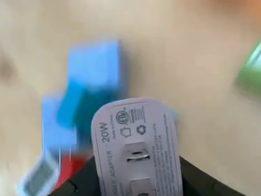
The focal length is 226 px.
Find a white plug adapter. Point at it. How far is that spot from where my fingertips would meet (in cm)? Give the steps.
Where the fingertips would meet: pixel (138, 161), depth ≈ 10.9 cm
White plug adapter: pixel (137, 161), depth ≈ 7.2 cm
Forward = object depth − fingertip depth = 7.2 − 10.9 = -3.7 cm
Right of the fingertips ≈ -0.4 cm
Down from the fingertips ≈ -0.6 cm
Total distance = √(forward² + right² + down²) = √((-3.7)² + (-0.4)² + (-0.6)²) = 3.8 cm
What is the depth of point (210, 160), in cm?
18.8
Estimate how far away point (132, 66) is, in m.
0.224
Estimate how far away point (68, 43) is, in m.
0.259
